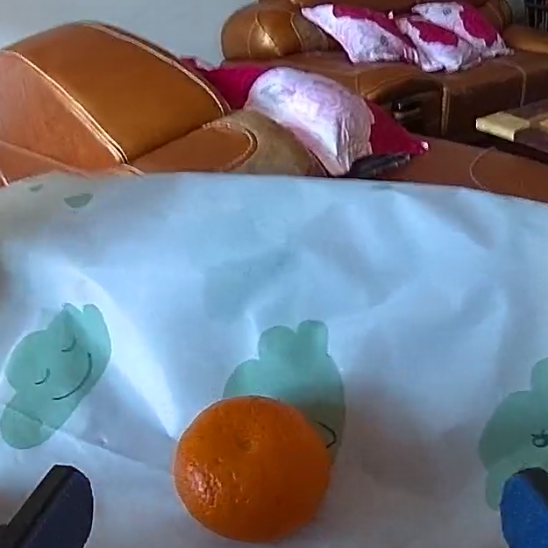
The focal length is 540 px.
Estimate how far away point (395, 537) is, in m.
0.161
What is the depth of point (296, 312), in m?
0.192
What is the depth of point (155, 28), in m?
2.080
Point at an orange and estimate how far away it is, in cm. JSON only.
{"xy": [251, 467], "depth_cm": 15.0}
